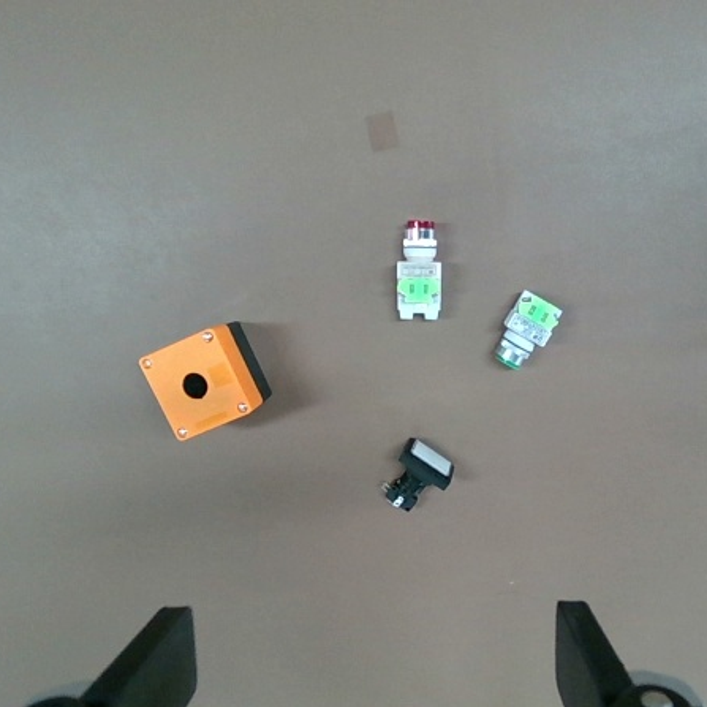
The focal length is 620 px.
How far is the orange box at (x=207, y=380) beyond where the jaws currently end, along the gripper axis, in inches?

~13.5 in.

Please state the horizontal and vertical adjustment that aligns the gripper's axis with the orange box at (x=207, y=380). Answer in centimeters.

Left by 16.2 cm, up by 3.7 cm.

